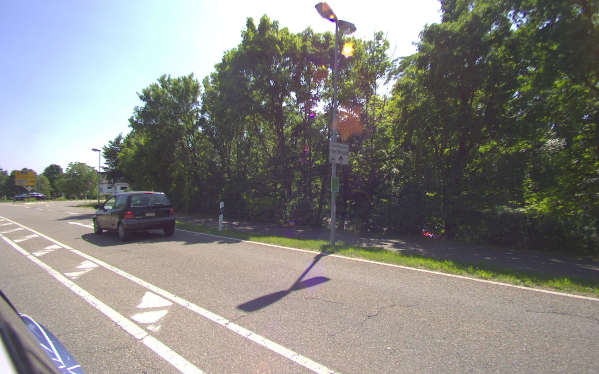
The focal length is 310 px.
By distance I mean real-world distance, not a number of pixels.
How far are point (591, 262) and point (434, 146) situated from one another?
7.00 meters

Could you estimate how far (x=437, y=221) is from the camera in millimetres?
12277

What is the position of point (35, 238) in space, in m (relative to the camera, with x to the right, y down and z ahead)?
(-8.06, 1.60, 9.66)

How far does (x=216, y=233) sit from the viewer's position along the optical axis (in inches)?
406

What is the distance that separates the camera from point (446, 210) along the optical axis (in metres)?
11.5

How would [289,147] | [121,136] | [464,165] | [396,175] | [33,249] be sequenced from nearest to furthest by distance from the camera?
[33,249]
[464,165]
[396,175]
[289,147]
[121,136]

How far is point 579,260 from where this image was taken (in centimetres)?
782

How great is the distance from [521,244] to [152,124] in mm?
23210

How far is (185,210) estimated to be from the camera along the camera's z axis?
29.2 ft

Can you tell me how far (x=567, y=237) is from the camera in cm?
911

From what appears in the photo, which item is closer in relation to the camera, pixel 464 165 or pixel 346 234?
pixel 464 165

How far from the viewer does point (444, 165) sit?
36.2 ft

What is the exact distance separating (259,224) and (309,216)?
3097mm

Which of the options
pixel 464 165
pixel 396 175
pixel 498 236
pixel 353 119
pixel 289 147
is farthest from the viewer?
pixel 289 147

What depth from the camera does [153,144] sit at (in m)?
22.4

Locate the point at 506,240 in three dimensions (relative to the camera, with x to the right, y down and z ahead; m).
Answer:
(6.74, 1.69, 9.91)

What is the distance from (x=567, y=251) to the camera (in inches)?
357

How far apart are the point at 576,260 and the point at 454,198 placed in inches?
145

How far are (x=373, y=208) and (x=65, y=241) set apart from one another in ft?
36.2

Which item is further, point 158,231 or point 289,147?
point 289,147

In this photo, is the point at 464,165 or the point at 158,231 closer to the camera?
the point at 158,231

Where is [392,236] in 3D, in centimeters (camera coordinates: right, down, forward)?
(379, 191, 1203)

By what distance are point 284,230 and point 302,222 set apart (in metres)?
2.17
